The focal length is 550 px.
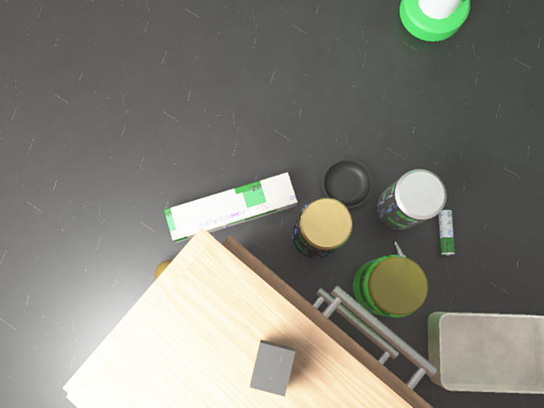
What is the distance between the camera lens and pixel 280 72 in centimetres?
86.6

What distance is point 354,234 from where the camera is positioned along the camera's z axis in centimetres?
82.6

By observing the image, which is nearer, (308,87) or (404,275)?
(404,275)

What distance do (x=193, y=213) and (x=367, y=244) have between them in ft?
0.862

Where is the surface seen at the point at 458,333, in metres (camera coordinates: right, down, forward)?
(0.269, 0.188, 0.802)

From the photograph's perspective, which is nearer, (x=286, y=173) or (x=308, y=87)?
(x=286, y=173)

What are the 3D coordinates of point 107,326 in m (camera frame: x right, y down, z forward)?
(-0.243, 0.181, 0.797)

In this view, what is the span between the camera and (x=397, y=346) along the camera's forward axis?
560mm

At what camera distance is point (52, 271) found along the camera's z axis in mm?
808

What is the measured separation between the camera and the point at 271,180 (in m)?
0.800

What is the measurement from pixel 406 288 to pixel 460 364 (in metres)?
0.185

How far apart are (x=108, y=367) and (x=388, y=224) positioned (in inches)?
18.75

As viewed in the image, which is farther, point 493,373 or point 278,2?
point 278,2

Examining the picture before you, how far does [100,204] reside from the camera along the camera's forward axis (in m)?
0.826

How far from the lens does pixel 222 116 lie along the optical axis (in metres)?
0.852

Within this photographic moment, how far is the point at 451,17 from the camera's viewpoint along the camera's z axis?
848 mm

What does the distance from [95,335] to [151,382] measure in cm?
36.0
